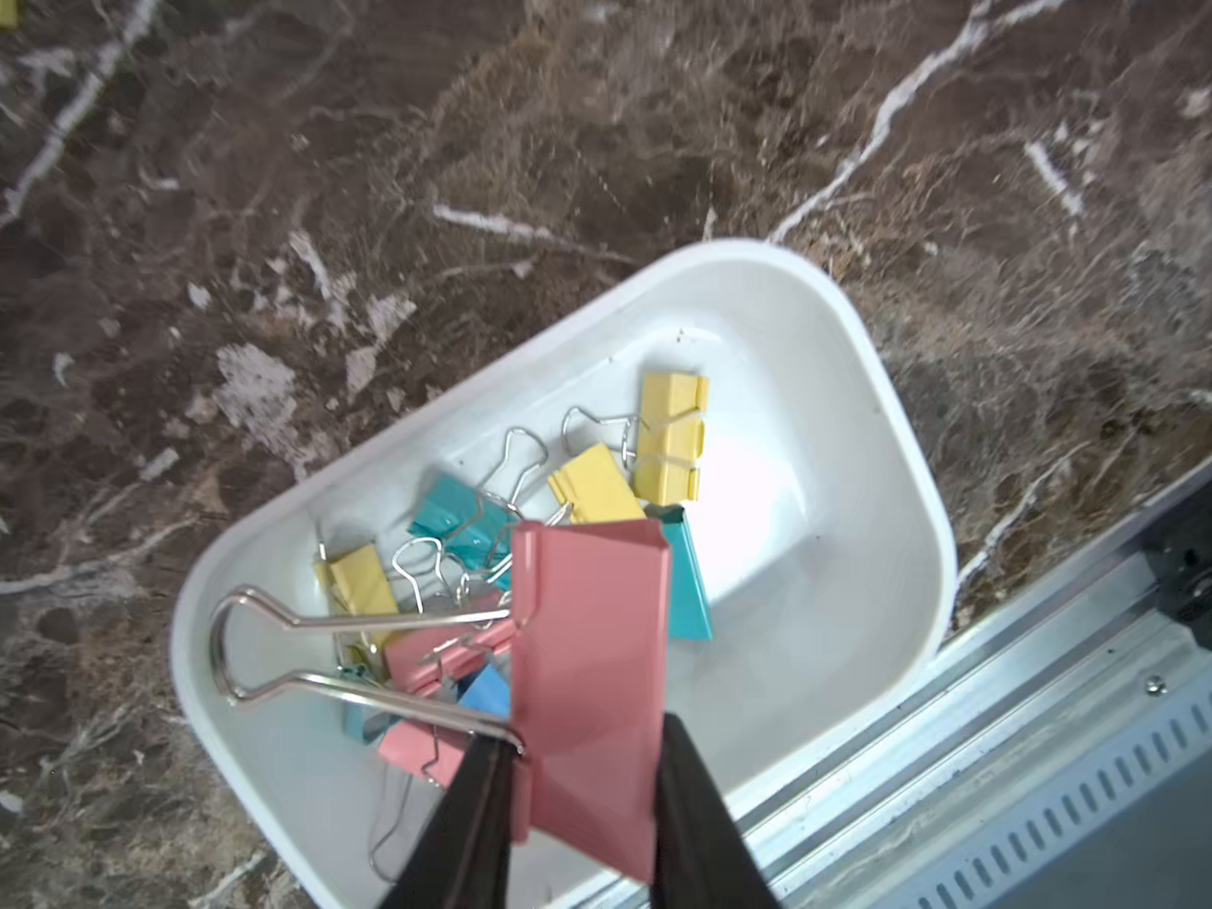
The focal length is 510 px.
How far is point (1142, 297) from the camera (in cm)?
23.7
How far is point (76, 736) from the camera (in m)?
0.224
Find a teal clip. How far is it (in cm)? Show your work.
Pixel: (690, 626)
Edge pixels: (670, 507), (691, 639)
Apparent size = sqrt((691 - 670)^2 + (639 - 507)^2) = 134 px
Actual size: about 5.5 cm
Depth = focal length * actual size / apparent size = 510 * 5.5 / 134 = 20.9 cm
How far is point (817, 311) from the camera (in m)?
0.166
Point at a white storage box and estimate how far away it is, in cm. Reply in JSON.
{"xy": [821, 528], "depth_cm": 22.9}
